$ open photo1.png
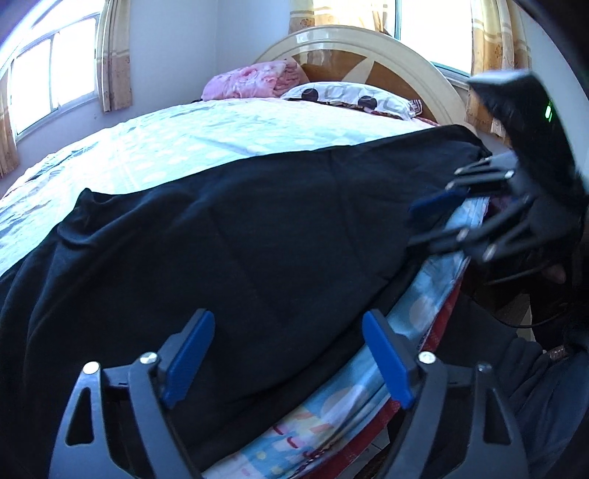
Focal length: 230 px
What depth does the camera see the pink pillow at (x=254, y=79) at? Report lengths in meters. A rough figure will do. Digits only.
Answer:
0.98
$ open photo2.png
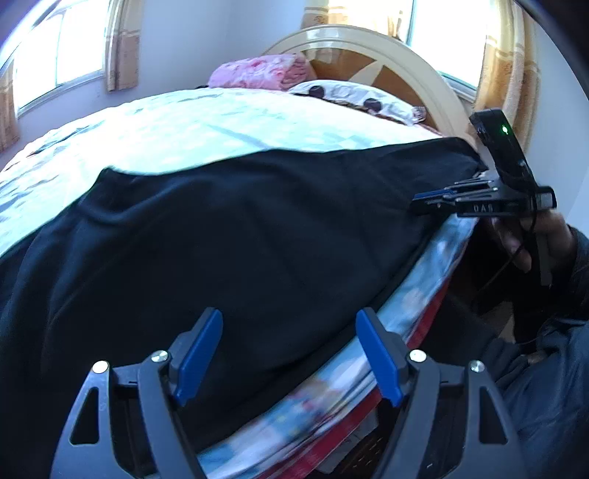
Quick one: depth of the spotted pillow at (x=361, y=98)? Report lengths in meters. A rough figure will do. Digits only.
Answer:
0.76
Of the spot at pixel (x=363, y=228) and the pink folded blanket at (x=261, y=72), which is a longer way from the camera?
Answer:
pink folded blanket at (x=261, y=72)
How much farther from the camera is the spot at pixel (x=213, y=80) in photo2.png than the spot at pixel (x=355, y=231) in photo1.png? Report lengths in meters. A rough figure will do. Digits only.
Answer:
0.88
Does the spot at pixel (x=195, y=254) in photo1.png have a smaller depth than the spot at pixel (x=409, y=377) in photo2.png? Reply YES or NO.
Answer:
NO
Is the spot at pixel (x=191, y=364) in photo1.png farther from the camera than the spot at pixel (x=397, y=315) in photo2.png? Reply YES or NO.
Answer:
NO
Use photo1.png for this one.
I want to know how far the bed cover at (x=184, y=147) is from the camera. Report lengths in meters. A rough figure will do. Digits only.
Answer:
0.31
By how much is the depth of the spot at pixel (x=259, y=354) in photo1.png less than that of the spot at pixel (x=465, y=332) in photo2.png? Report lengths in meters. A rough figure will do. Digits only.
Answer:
0.09
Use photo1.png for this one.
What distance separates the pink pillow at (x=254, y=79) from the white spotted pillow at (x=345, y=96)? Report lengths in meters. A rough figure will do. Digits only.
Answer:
0.58
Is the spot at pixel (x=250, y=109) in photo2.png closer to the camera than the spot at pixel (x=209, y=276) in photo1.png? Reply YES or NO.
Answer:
NO
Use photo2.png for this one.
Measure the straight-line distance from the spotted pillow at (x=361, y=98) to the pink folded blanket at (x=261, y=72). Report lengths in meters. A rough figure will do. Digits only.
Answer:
0.61
